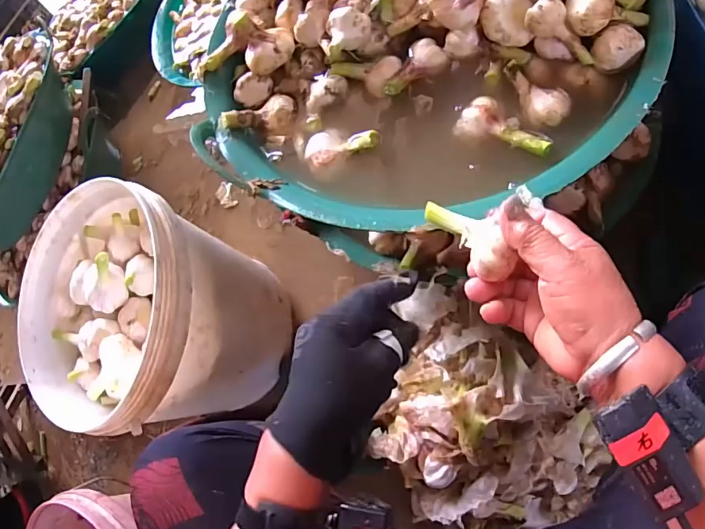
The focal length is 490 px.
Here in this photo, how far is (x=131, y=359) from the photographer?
57.1cm

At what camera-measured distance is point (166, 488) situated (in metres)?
0.34

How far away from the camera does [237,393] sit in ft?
2.19

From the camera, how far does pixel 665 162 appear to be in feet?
1.88

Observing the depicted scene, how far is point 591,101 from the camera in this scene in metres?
0.42

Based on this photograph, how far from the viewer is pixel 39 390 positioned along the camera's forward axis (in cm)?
55.9

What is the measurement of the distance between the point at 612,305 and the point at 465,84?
330 millimetres

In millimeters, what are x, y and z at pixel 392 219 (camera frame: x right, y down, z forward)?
(36, -41, 443)

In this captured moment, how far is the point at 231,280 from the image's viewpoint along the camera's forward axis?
0.66 metres

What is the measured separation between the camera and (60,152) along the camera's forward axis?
2.915ft

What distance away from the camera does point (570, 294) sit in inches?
9.80

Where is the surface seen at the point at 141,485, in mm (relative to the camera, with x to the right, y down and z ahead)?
(-185, 171, 348)

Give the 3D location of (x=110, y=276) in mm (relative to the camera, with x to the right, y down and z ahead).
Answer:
(-321, 7, 585)
